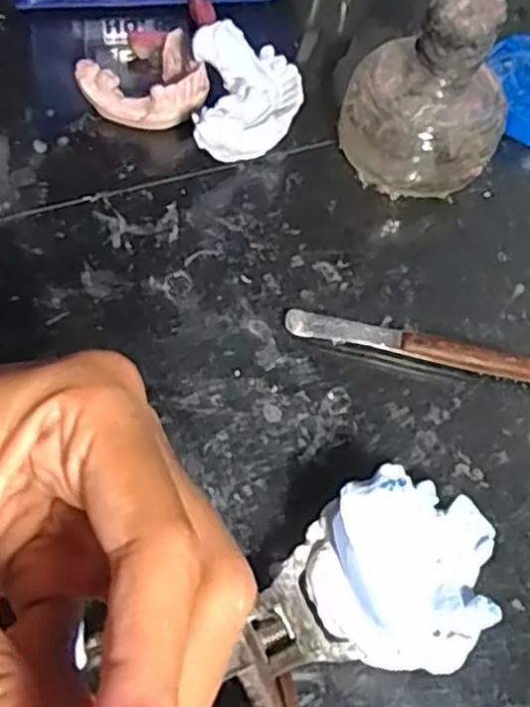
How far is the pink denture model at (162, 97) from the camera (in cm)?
38.1
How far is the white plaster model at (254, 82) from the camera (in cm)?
37.1
